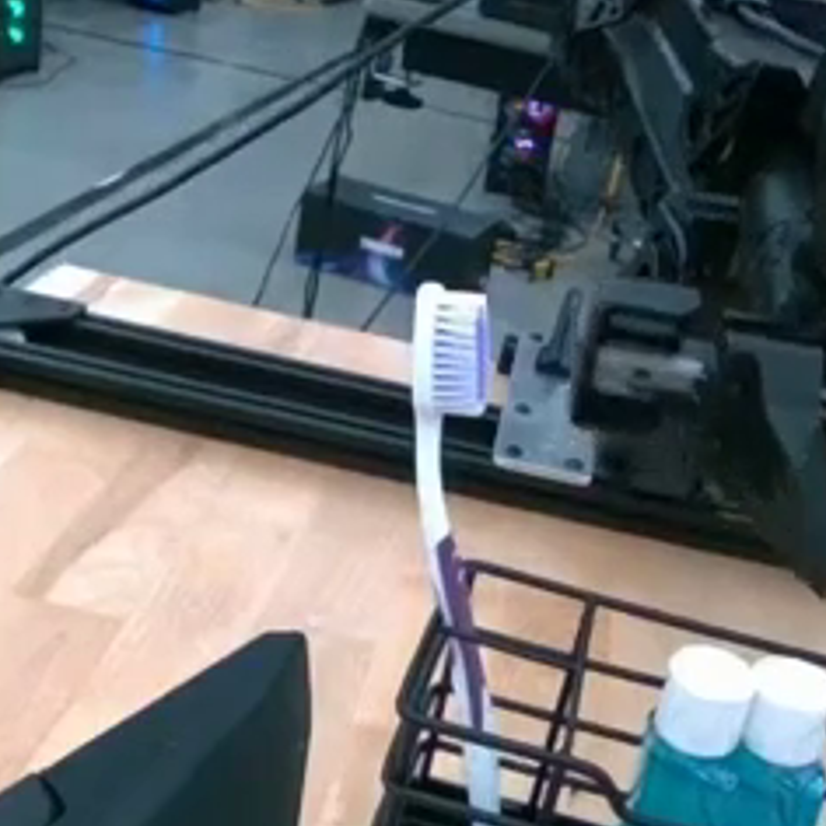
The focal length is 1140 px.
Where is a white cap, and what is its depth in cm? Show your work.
Position in the image: (712, 680)
Edges: (689, 755), (720, 647)
Size in pixels = √((720 − 689)² + (755 − 647)²) = 112 px
Real size ≈ 2.9 cm
Distance = focal length × real size ÷ size in pixels = 1140 × 2.9 ÷ 112 = 29.5 cm
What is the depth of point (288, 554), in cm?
48.9
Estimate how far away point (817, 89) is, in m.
0.388
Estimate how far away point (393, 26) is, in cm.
114.9
